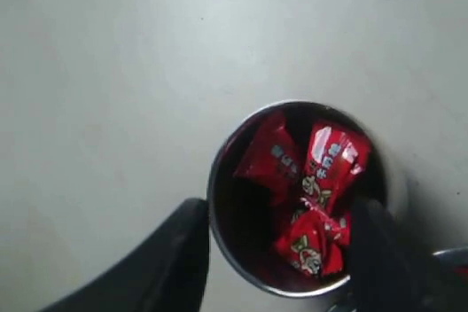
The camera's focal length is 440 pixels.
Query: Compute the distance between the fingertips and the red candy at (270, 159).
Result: 45 millimetres
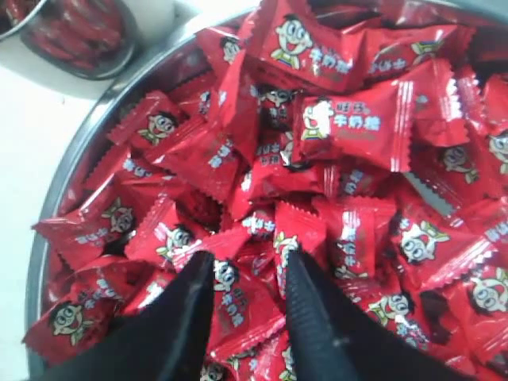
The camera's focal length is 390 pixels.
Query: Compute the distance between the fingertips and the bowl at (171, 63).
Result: 92 millimetres
